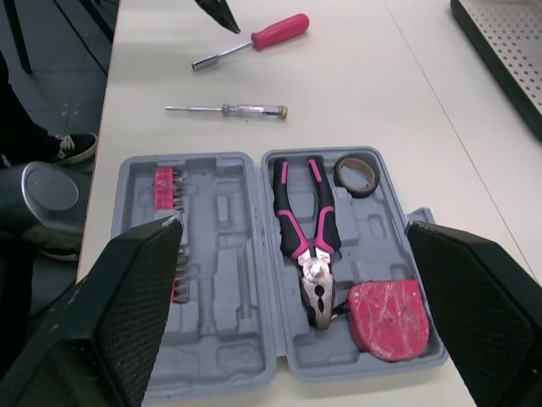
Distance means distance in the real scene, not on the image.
distance from pixel [320, 299] to pixel [179, 57]? A rough figure will do. Write numbers in words.
thirty-three centimetres
distance from pixel [472, 348] to pixel [165, 57]? A rough figure will do. Write numbers in words.
forty-three centimetres
distance from pixel [390, 259] to pixel [220, 300]? A rough figure will do. Write numbers in words.
fifteen centimetres
What's the camera depth reading for pixel [283, 35]? A rough figure will do. Write numbers in words.
forty-two centimetres
Which sits closer to the camera, pixel [220, 300] or pixel [390, 259], in this frame?
pixel [220, 300]
Where along the depth axis is pixel [179, 57], counting from the camera? A rough figure will do. Write numbers in words.
forty centimetres
Tell me the distance between the camera and pixel [320, 299]. A rough figure will do. Write numbers in words.
twenty-five centimetres
How far is pixel [472, 348] from where the picture was taken? A rough figure will do. Write numbers in words.
seven centimetres
